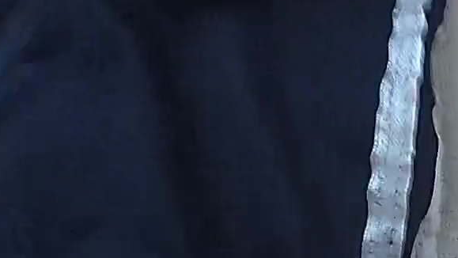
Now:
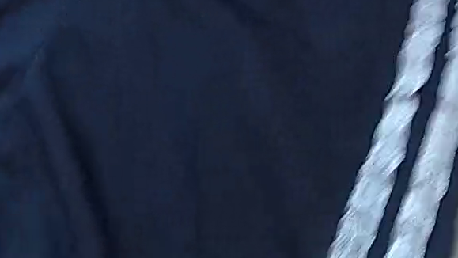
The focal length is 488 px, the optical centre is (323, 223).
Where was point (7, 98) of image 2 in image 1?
moved
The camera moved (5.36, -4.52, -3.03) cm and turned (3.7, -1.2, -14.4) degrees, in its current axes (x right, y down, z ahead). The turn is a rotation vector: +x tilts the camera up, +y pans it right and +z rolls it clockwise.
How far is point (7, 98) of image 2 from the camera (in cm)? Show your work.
Same point in image 1: it moved, so can't triangulate
Depth ~ 15.8 cm
